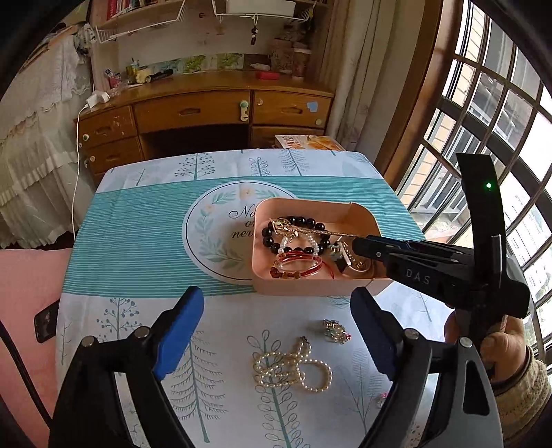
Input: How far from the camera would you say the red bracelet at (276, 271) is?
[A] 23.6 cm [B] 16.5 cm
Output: [A] 23.6 cm
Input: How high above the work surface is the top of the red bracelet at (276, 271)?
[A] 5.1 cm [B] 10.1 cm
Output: [A] 5.1 cm
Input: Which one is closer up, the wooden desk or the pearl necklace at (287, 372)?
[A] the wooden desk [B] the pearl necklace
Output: [B] the pearl necklace
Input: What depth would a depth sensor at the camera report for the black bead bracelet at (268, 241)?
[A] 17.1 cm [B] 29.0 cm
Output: [B] 29.0 cm
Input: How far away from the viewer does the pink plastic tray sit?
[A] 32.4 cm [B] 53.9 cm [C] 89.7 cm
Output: [A] 32.4 cm
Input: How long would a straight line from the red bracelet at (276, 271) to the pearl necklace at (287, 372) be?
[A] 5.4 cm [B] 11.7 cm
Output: [B] 11.7 cm
